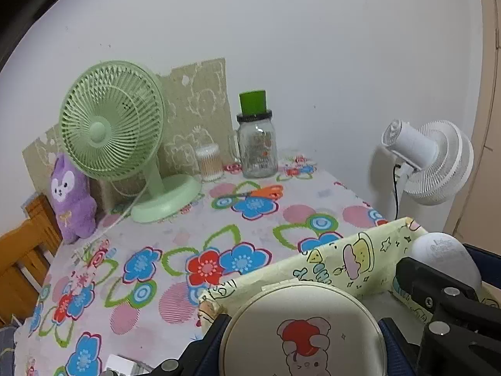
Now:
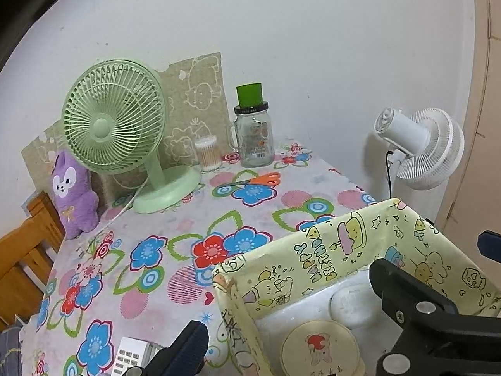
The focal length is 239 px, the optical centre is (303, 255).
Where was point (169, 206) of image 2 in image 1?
[166, 216]
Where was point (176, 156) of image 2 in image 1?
[177, 165]
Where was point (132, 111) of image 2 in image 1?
[130, 116]
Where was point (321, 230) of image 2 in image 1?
[325, 253]
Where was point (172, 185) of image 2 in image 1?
[171, 195]
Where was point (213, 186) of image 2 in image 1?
[212, 197]
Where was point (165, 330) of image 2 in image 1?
[154, 350]
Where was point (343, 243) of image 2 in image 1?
[348, 267]
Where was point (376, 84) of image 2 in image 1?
[384, 95]
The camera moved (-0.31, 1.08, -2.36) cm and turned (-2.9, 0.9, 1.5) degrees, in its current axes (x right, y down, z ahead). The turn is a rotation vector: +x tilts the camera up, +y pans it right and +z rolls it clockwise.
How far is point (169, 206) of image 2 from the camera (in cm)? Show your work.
Match in image 1: (166, 216)
Lens distortion: too large to triangulate
Depth ~ 41.9 cm
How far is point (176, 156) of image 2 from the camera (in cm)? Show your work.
Match in image 1: (177, 165)
Lens distortion: too large to triangulate
Depth ~ 51.3 cm
